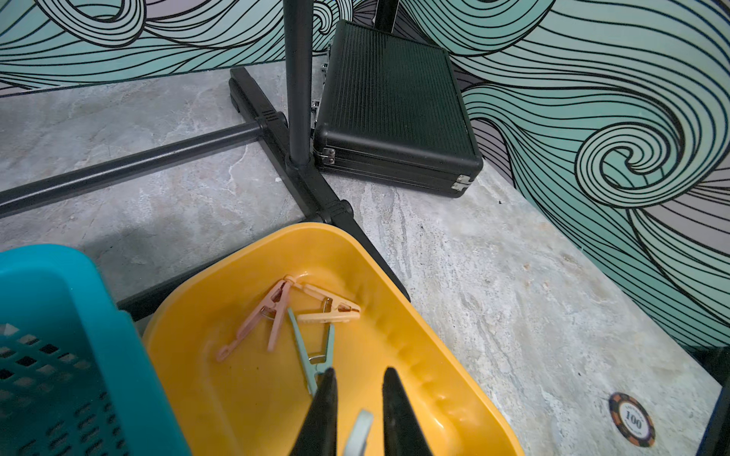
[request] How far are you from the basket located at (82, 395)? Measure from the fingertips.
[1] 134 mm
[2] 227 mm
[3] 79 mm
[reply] 2
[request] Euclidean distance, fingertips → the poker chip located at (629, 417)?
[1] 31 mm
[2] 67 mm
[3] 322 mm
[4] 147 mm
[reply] 3
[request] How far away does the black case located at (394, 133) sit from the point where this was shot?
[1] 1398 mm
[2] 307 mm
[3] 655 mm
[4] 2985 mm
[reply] 2
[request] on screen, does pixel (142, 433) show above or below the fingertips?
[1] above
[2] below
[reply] 2
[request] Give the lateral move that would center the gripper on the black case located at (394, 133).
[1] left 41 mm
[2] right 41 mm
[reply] 2
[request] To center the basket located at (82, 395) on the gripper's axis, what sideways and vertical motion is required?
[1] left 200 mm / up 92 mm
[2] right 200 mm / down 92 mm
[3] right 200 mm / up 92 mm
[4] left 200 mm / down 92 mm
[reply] 4
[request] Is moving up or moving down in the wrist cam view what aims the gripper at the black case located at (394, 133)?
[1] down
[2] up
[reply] 2
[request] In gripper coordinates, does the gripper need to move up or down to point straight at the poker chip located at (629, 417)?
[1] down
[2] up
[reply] 1
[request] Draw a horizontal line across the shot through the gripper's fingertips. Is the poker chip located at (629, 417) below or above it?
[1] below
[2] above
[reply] 1
